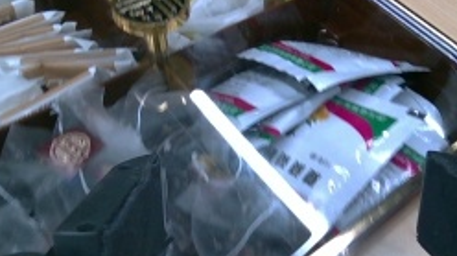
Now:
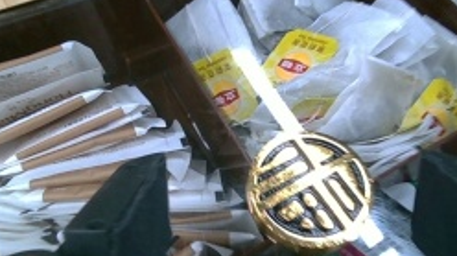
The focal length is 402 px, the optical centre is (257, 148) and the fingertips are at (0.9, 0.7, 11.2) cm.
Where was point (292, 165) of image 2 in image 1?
out of view
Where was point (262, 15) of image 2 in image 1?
out of view
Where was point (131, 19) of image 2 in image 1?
out of view
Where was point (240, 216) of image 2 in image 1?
[122, 53]
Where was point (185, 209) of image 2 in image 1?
[82, 53]
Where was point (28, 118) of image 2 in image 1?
out of view
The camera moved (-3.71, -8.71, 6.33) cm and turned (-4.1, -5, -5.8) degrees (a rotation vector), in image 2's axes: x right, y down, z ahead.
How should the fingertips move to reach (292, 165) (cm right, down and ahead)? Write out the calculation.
In image 1: out of view, so can't triangulate
Estimated depth ≈ 11.2 cm
Right of the camera = (x - centre x) · depth / focal length = (292 - 257) · 11.2 / 402 = 1.0 cm
Down from the camera = (y - centre y) · depth / focal length = (165 - 148) · 11.2 / 402 = 0.5 cm
From the fingertips = (right, down, depth) - fingertips = (1.0, 0.5, 11.2) - (0.9, 0.7, 11.2) = (0.1, -0.2, 0.0) cm
If I closed now, would that point be between the fingertips? yes
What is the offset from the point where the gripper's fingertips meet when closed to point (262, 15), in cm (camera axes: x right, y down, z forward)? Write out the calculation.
In image 1: out of view, so can't triangulate
Estimated depth ≈ 18.4 cm
Right of the camera = (x - centre x) · depth / focal length = (262 - 257) · 18.4 / 402 = 0.2 cm
Down from the camera = (y - centre y) · depth / focal length = (15 - 148) · 18.4 / 402 = -6.1 cm
From the fingertips = (right, down, depth) - fingertips = (0.2, -6.1, 18.4) - (0.9, 0.7, 11.2) = (-0.7, -6.8, 7.2) cm
If I closed now, would that point be between the fingertips? no
